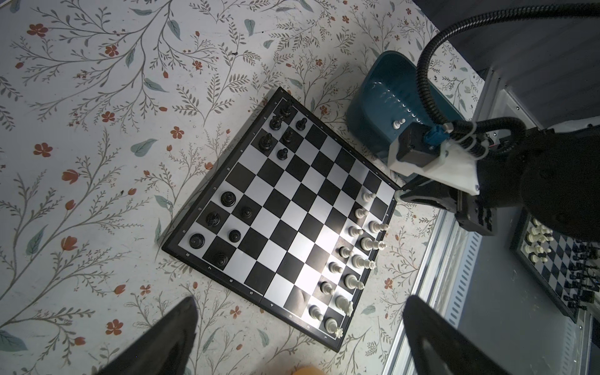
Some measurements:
How far off is the surface at (x=497, y=85) from whoever took this picture? A rough figure will do. Answer in a sentence.

In this image, the depth of the surface at (x=497, y=85) is roughly 59 centimeters.

How far off is the surface at (x=317, y=105) from whoever took this picture? A rough figure will do. Answer in a sentence.

In this image, the depth of the surface at (x=317, y=105) is roughly 38 centimeters.

How far off is the surface at (x=273, y=117) from whoever took this picture? A rough figure will do. Answer in a sentence.

In this image, the depth of the surface at (x=273, y=117) is roughly 31 centimeters.

How far off is the surface at (x=427, y=212) from whoever took this picture? A rough figure will do. Answer in a sentence.

In this image, the depth of the surface at (x=427, y=212) is roughly 43 centimeters.

How far off is the surface at (x=189, y=38) from whoever took this picture? A rough figure will do. Answer in a sentence.

In this image, the depth of the surface at (x=189, y=38) is roughly 33 centimeters.

